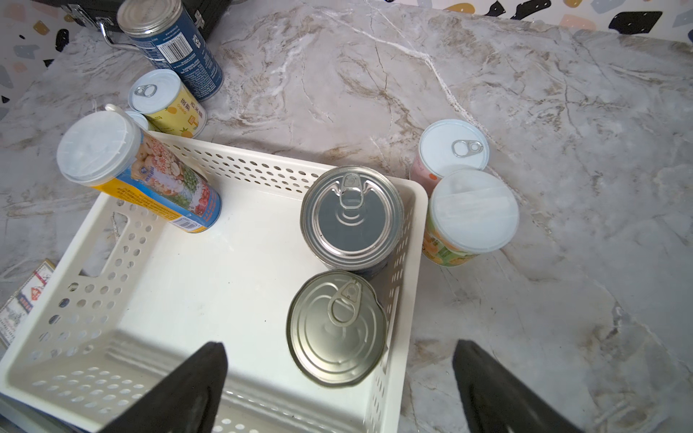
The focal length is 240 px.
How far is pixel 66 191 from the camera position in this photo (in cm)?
36.9

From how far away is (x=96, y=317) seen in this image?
275 millimetres

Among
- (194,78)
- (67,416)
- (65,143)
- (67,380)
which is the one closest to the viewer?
(67,416)

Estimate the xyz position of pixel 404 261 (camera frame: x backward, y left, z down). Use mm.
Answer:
(-218, -57, 39)

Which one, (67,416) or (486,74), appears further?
(486,74)

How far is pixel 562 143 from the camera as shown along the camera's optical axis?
328mm

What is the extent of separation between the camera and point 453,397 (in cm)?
24.6

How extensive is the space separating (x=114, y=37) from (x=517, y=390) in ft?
2.447

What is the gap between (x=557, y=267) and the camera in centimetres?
27.8

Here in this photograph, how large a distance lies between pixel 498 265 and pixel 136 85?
1.733 ft

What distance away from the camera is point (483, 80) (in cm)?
37.3

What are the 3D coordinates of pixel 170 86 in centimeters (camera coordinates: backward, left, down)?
(-33.6, 23.6, -16.6)

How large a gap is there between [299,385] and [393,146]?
0.983ft

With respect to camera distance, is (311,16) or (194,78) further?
(311,16)

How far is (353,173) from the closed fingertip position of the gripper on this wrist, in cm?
14.5

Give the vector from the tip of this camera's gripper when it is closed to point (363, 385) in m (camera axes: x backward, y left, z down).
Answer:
(-0.159, -0.023, 0.116)

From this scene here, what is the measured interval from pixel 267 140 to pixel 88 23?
0.457 meters

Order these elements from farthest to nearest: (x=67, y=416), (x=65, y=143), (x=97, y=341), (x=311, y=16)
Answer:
(x=311, y=16)
(x=97, y=341)
(x=65, y=143)
(x=67, y=416)

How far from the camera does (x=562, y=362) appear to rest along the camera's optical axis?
0.813 ft

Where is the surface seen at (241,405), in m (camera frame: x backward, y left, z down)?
(-0.254, 0.104, 0.185)

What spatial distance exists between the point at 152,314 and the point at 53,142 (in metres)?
0.355

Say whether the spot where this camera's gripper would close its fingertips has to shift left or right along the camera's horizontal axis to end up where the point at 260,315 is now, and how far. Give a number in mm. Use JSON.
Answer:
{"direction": "left", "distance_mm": 96}

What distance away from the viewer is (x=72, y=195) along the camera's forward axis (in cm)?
36.5

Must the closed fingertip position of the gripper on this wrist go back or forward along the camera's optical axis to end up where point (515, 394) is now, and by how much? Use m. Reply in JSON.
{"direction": "back", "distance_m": 0.028}

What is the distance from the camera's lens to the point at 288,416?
251mm

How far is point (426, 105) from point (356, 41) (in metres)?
0.173

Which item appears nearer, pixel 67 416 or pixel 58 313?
pixel 67 416
